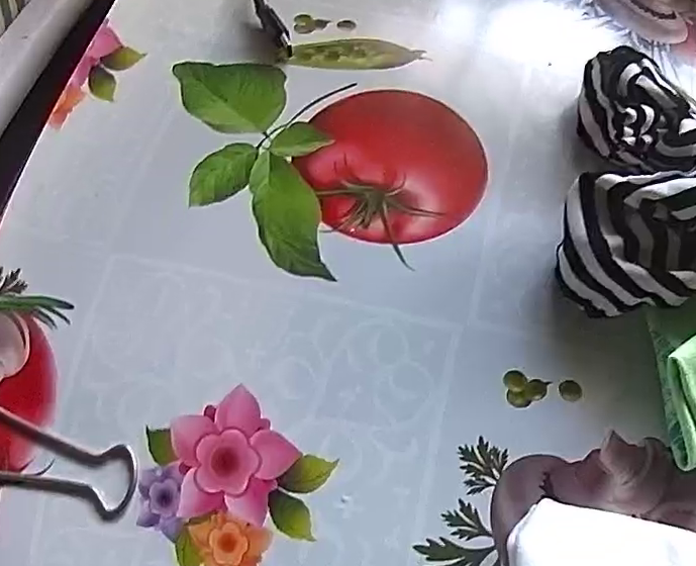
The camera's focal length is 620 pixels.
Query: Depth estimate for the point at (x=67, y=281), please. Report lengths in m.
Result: 0.202
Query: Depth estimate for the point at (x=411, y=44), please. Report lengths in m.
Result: 0.246
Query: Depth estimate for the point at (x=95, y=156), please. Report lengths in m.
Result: 0.219
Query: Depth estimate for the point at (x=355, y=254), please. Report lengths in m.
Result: 0.207
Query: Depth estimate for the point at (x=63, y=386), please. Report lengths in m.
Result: 0.188
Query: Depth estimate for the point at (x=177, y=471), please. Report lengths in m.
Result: 0.178
